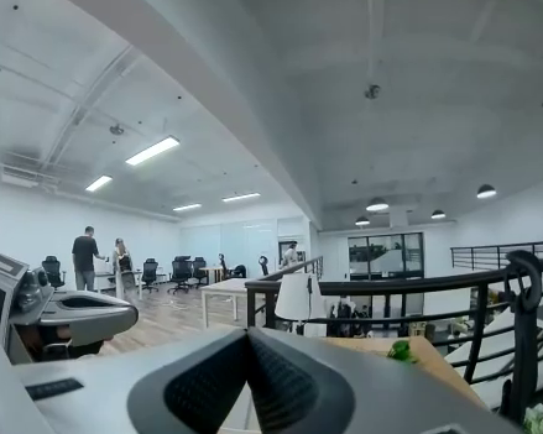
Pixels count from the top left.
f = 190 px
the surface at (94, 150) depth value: 2874 mm
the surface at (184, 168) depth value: 4424 mm
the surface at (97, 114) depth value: 2067 mm
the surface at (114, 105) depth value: 2054 mm
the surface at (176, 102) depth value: 2386 mm
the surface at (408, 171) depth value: 4336 mm
